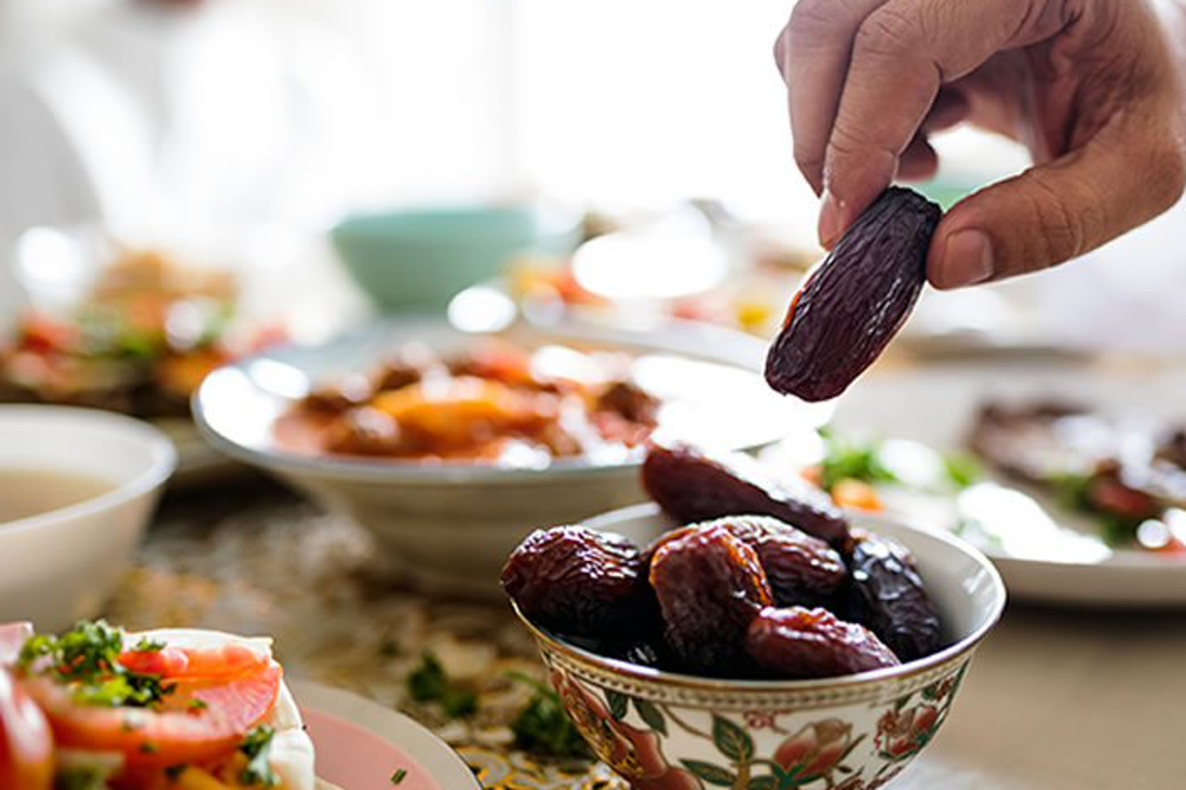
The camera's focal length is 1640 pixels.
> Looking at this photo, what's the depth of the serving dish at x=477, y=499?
Close to 19.3in.
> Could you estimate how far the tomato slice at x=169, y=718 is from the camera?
Estimated at 13.5in.
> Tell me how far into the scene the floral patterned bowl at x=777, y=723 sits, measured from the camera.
About 14.1in from the camera.
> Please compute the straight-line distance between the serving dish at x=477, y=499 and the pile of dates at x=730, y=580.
It comes to 5.5in.
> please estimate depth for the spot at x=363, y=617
20.3in, roughly.
